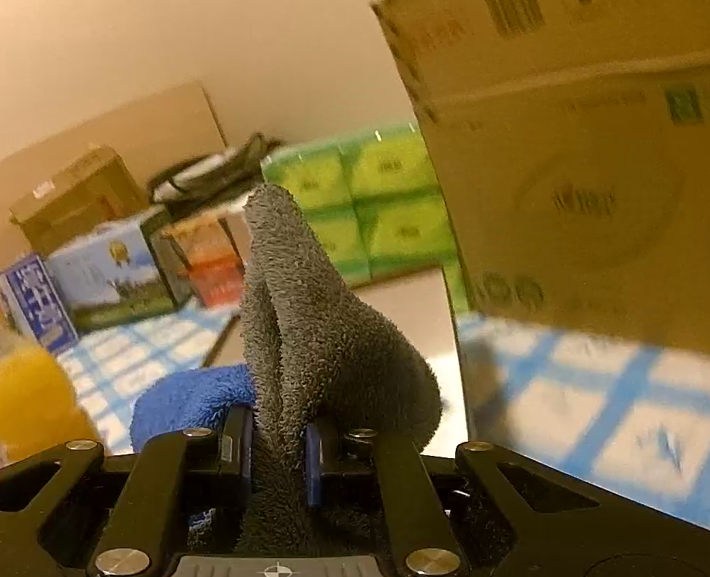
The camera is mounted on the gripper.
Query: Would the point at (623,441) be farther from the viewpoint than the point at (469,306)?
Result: Nope.
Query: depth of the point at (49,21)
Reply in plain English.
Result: Its depth is about 1.570 m.
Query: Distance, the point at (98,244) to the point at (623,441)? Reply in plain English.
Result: My estimate is 0.991 m.
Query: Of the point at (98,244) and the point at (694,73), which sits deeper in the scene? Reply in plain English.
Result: The point at (98,244) sits farther back.
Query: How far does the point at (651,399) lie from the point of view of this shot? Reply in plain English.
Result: Looks like 0.412 m.
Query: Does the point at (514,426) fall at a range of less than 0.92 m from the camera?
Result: Yep.
